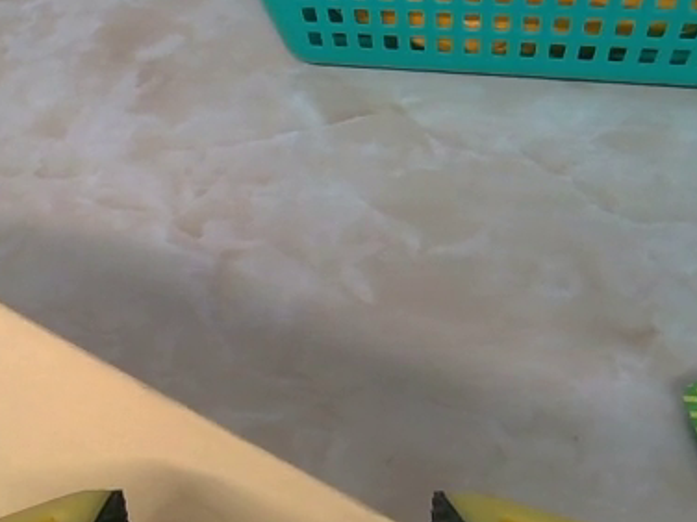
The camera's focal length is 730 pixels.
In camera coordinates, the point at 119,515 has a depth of 9cm.
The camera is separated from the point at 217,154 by 29cm.
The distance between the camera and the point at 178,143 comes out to 30cm.
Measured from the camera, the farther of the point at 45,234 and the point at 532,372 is the point at 45,234.
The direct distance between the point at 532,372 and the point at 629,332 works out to 3cm.
